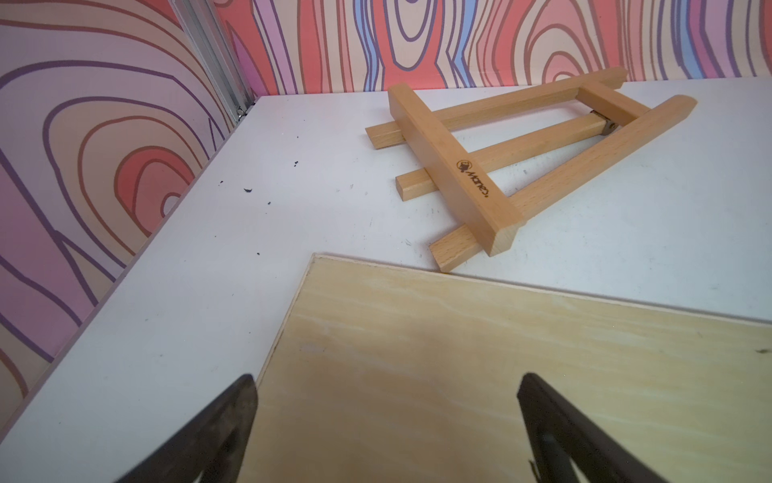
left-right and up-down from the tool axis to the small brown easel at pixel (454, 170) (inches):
right by 1.9, then up by 1.7
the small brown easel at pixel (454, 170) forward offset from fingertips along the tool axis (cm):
12.7
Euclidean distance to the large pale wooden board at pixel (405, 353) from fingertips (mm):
63
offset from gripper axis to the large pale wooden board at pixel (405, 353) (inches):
right by 0.4, then down by 1.5
